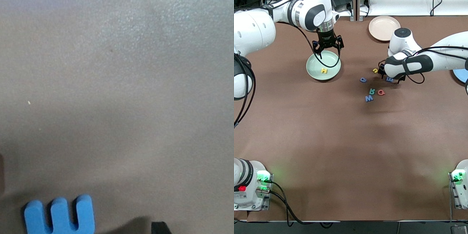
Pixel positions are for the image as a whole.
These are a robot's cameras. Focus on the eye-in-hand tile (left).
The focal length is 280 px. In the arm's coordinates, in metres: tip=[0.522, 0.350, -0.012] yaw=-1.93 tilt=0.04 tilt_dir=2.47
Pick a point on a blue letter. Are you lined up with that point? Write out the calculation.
Blue letter: at (58, 219)
Where the gripper would land: (70, 226)
Gap right in the image ≈ -0.005 m
Gap up in the image ≈ 0.013 m
Image right, in the arm's axes = (cos(yaw), sin(yaw)) = (cos(-1.93), sin(-1.93)) = (-0.352, -0.936)
Image up, in the arm's axes = (-sin(yaw), cos(yaw)) = (0.936, -0.352)
Move = gap right × image right + gap up × image up = -0.005 × (-0.352, -0.936) + 0.013 × (0.936, -0.352) = (0.014, 0.000) m
Goal = tip + move = (0.522, 0.350) + (0.014, 0.000) = (0.536, 0.350) m
Length of the move = √(0.014² + 0.000²) = 0.014 m
Lined up (within 0.02 m)? 0.014 < 0.02, so yes
